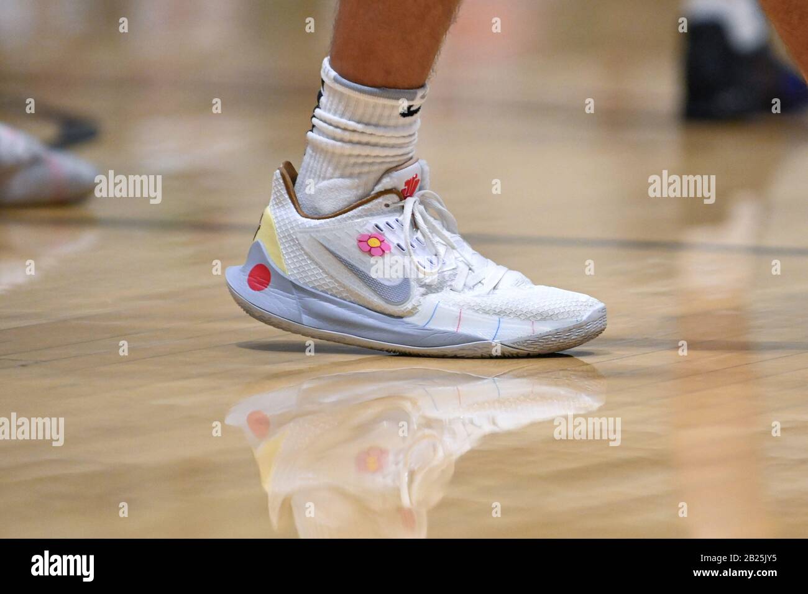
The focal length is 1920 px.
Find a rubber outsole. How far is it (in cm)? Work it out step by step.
Location: (467, 349)
Opposite edges: (241, 307), (600, 333)
Size in pixels = √((600 − 241)² + (333 − 307)²) = 360 px
Actual size ≈ 29.0 cm
Depth = focal length × actual size / size in pixels = 1920 × 29.0 / 360 = 154.7 cm
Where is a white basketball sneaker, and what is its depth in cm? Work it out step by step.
Location: (398, 279)
Opposite edges: (252, 244), (605, 328)
Size in pixels = √((605 − 252)² + (328 − 244)²) = 363 px
Actual size ≈ 29.7 cm
Depth = focal length × actual size / size in pixels = 1920 × 29.7 / 363 = 157.1 cm
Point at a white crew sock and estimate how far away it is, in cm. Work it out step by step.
Location: (355, 141)
Opposite edges: (304, 211), (392, 90)
Size in pixels = √((392 − 304)² + (211 − 90)²) = 150 px
Actual size ≈ 12.2 cm
Depth = focal length × actual size / size in pixels = 1920 × 12.2 / 150 = 156.2 cm
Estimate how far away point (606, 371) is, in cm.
150.3
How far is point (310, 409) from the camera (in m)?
1.396
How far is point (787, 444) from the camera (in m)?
1.313
